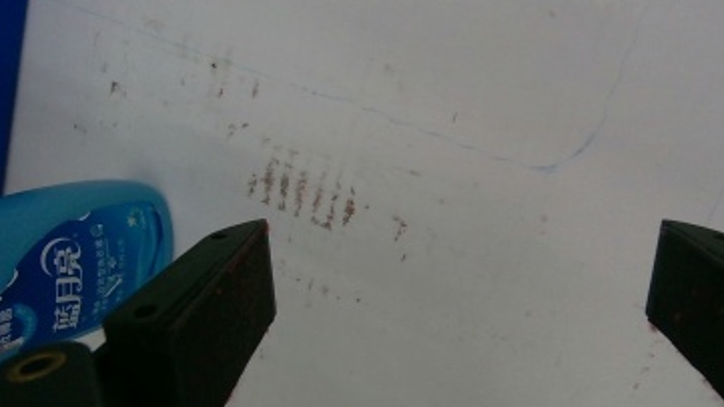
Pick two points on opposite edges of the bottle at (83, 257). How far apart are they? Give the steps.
True size ~ 8.3 cm
Endpoints: (83, 183), (83, 333)
Size in pixels = 333 - 183 = 150 px
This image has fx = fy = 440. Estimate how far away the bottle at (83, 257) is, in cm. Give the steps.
Depth = focal length * true size / size in pixels = 440 * 8.3 / 150 = 24.3 cm
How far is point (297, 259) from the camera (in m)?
0.28
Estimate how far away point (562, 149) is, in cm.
24.2
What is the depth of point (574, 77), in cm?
23.5
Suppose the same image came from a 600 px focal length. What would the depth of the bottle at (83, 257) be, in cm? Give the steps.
Depth = focal length * true size / size in pixels = 600 * 8.3 / 150 = 33.2 cm
